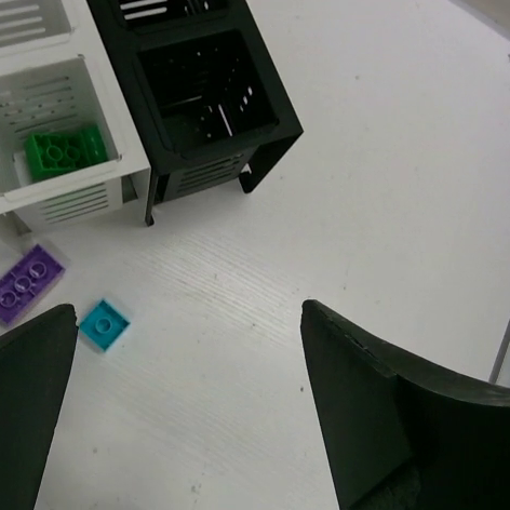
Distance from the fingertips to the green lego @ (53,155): 0.248 meters.
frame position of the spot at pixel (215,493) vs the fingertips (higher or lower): Lower.
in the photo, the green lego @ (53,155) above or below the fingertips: Above.
